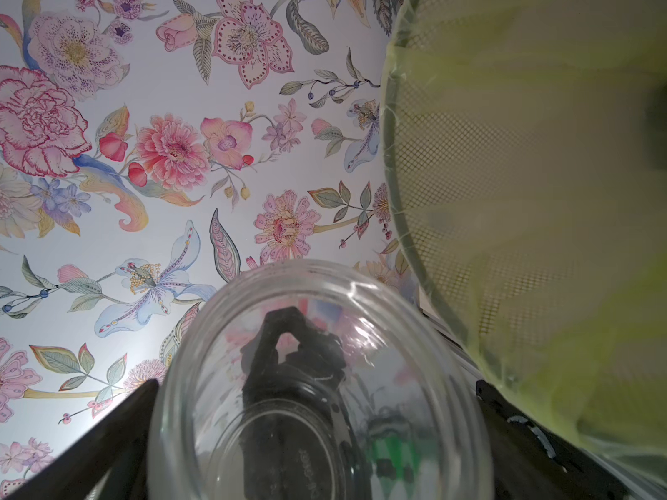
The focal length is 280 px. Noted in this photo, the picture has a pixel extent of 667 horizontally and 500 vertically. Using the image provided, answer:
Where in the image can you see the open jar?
(320, 303)

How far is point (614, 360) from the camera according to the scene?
0.443 ft

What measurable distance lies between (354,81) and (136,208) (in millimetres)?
503

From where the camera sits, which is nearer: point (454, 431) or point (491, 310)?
point (454, 431)

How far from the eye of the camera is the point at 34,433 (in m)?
0.49

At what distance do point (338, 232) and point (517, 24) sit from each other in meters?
0.50

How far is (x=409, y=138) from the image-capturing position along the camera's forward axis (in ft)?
0.68

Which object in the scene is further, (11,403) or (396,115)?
(11,403)

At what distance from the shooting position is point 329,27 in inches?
21.73

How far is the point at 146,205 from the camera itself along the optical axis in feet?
1.61

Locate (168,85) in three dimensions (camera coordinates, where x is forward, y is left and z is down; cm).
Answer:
(46.5, 30.1, -27.9)

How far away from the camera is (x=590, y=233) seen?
0.725 ft

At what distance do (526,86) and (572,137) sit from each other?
2.51 inches

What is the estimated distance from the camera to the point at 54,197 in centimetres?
43.1

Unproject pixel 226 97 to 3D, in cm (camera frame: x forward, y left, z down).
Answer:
(50.7, 20.7, -27.4)

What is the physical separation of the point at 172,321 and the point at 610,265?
0.63 m

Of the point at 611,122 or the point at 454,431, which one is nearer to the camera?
the point at 454,431

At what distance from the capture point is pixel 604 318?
156 millimetres
